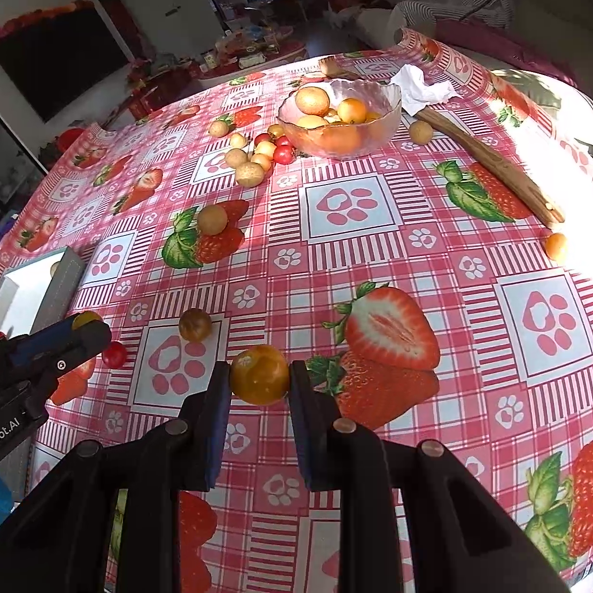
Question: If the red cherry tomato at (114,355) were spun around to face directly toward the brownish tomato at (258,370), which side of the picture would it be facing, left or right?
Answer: right

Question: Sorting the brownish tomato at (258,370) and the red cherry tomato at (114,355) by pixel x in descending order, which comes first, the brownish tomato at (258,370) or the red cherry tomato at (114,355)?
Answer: the brownish tomato

